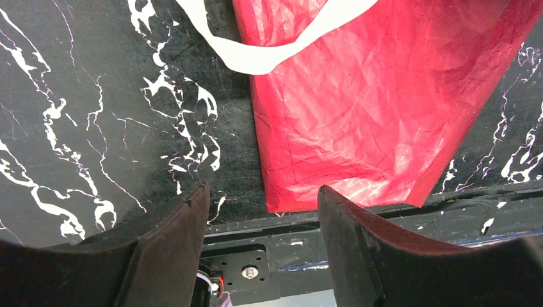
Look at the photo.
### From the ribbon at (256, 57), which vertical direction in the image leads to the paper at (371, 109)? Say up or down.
Down

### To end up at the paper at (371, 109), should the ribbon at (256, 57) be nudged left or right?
Right

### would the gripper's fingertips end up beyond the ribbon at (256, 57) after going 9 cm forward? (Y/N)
Y

